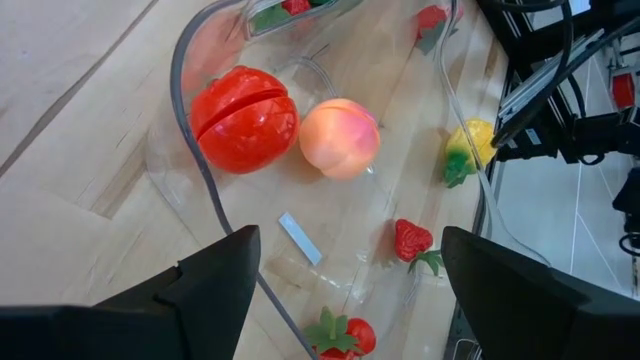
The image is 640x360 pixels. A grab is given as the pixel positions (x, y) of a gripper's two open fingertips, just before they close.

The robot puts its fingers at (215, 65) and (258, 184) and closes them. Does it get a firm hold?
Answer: Yes

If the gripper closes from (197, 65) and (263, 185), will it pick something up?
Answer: Yes

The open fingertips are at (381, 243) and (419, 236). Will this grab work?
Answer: Yes

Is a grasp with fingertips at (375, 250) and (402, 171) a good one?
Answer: No

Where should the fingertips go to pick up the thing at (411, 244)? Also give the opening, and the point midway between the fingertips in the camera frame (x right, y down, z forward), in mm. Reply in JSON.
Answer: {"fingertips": [[400, 287], [406, 202]], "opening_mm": 74, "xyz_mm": [70, 53, 282]}

